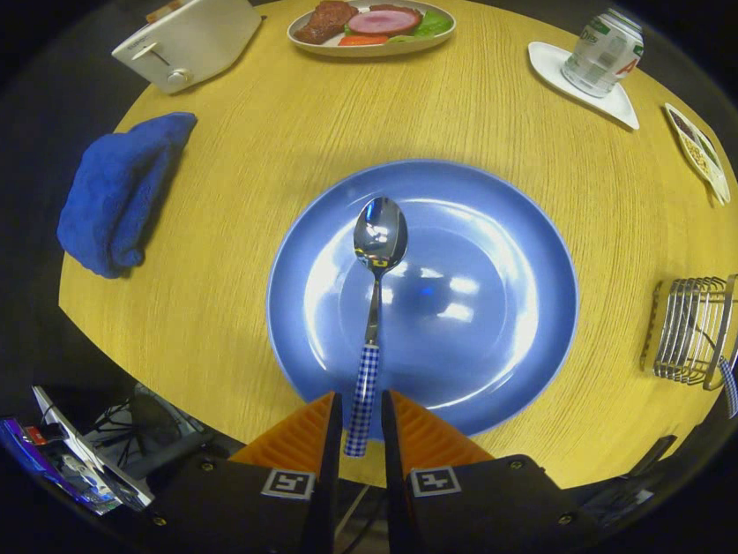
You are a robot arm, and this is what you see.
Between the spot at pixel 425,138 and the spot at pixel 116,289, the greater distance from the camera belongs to the spot at pixel 116,289.
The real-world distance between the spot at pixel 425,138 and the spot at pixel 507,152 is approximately 70 mm.
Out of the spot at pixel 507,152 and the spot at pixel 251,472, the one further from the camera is the spot at pixel 507,152.
